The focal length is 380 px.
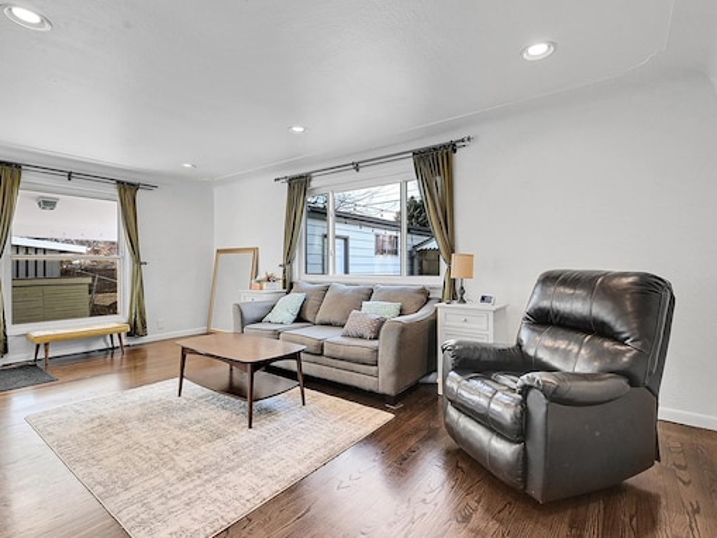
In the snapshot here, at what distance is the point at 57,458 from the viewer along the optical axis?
233 centimetres

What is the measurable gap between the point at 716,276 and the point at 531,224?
1.28m

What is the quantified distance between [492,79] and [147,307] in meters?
5.43

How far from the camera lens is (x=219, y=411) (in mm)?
3022

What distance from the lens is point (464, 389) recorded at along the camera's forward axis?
7.11 feet

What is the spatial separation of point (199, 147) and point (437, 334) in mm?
3348

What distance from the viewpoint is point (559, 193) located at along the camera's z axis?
3.25 meters

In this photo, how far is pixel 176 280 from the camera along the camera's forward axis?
6.12 metres

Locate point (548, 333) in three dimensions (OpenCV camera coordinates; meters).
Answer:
(1.20, 0.40, 2.43)

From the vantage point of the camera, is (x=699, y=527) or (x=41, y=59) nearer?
(x=699, y=527)

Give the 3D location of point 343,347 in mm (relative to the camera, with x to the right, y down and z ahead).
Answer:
(-133, 680, 3366)

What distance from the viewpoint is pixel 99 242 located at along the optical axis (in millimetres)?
5413

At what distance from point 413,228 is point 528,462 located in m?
2.85

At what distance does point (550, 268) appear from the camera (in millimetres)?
3293

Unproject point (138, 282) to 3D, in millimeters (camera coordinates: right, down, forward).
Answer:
(-3136, 188, 5518)

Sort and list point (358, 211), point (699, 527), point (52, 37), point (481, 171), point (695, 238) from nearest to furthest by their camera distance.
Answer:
1. point (699, 527)
2. point (52, 37)
3. point (695, 238)
4. point (481, 171)
5. point (358, 211)

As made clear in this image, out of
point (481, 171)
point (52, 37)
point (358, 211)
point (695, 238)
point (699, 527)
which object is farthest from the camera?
point (358, 211)

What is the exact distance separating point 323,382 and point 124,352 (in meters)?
2.96

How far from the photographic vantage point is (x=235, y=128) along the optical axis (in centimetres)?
381

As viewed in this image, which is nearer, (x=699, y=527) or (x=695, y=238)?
(x=699, y=527)

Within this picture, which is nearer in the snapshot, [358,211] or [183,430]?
[183,430]

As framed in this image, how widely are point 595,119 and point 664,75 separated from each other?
0.49m

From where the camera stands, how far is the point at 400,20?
2090mm
